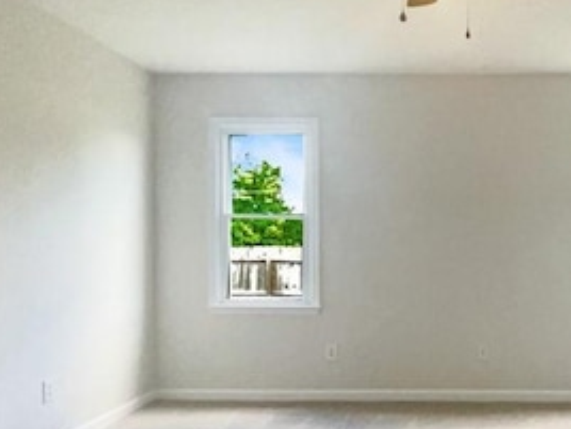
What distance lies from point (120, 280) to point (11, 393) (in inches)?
51.5

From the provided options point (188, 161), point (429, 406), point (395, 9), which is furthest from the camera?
point (188, 161)

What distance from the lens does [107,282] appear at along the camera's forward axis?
4.66m

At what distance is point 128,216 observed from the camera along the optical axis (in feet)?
16.4

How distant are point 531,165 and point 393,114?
117 cm

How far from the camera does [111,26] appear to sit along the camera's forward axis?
14.4ft

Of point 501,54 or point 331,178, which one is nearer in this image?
point 501,54

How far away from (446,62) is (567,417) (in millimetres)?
2745

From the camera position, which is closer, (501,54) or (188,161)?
(501,54)

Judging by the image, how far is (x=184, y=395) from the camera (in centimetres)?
519

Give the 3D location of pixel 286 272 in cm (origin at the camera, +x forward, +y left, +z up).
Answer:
(521, -4, -49)

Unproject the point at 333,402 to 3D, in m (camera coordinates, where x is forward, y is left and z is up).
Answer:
(4.86, -0.38, -1.49)

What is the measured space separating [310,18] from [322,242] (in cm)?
178

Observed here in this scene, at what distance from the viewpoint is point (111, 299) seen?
4704 millimetres

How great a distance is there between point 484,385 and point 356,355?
1058 mm

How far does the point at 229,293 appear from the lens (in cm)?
531

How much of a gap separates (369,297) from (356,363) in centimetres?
54

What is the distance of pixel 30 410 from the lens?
379 centimetres

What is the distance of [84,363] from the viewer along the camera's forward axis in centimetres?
434

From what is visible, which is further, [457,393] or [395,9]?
[457,393]

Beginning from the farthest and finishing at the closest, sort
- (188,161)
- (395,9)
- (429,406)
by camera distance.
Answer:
(188,161) → (429,406) → (395,9)

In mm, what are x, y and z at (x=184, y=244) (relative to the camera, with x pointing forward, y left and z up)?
(5343, 755, -271)

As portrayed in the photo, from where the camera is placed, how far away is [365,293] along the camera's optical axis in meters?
4.95
